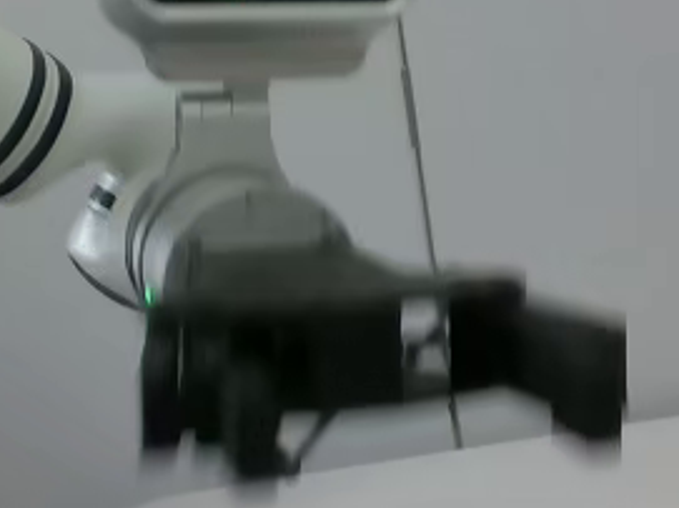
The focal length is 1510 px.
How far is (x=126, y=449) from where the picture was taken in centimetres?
84.6

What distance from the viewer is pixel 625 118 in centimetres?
84.6

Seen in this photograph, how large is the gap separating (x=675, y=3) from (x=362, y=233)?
0.216m

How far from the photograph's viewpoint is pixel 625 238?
0.855 metres

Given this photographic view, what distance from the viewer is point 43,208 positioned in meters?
0.821

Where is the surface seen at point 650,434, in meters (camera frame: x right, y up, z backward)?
(0.165, -0.095, -0.827)

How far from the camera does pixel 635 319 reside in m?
0.862

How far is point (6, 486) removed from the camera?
0.843 m

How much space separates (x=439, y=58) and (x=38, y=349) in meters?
0.272

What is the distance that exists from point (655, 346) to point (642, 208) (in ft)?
0.256

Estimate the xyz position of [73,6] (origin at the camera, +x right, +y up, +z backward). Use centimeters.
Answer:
(-14.3, 13.4, -80.7)

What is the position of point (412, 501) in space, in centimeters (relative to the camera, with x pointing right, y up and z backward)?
(3.6, -12.2, -76.7)

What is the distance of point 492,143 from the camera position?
0.841 m

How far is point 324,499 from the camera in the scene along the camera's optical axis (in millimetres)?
788

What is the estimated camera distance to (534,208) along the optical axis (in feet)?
2.782
